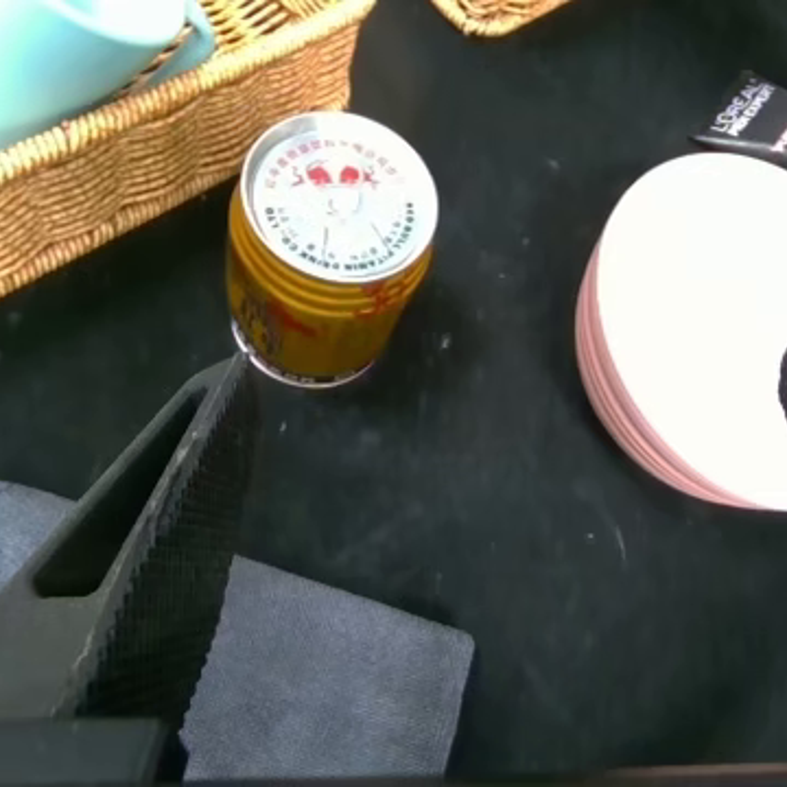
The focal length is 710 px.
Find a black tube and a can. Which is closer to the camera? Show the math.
Black tube: at (770, 127), depth: about 38.3 cm
Can: at (333, 206), depth: about 21.1 cm
Depths: 21.1 < 38.3
Closer to the camera: can
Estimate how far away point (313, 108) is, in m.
0.301
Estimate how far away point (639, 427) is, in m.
0.258
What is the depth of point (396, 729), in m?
0.231
